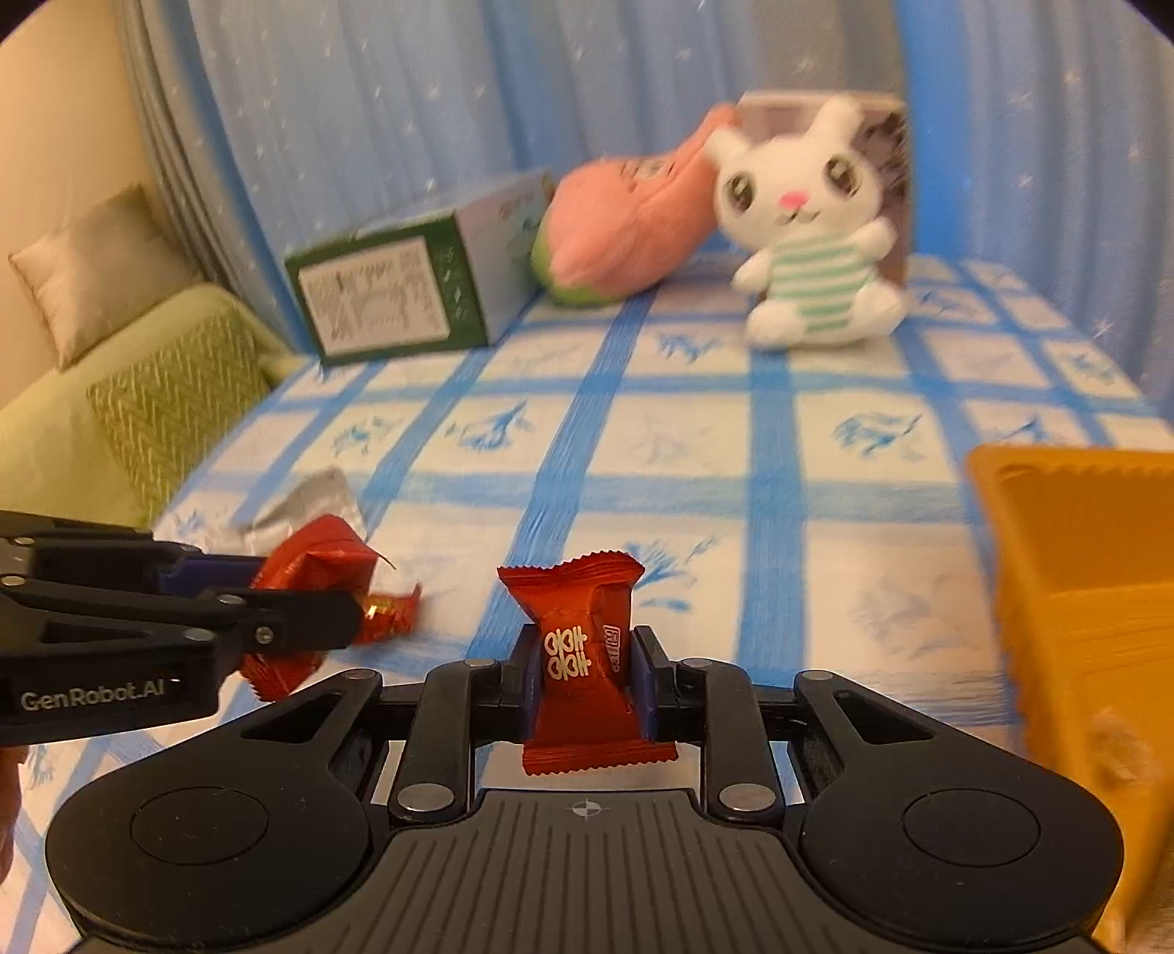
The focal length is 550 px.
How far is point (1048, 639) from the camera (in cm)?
11.4
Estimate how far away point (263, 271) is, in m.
1.087
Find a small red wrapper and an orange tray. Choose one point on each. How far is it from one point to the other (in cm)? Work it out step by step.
Small red wrapper: pixel (580, 601), depth: about 13.5 cm
Orange tray: pixel (1054, 518), depth: about 16.8 cm
Offset across the image: about 19.8 cm
Depth offset = 16.8 - 13.5 = 3.3 cm
Total distance = sqrt(offset across the image^2 + depth offset^2) = sqrt(19.8^2 + 3.3^2) = 20.1 cm
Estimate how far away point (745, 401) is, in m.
0.330
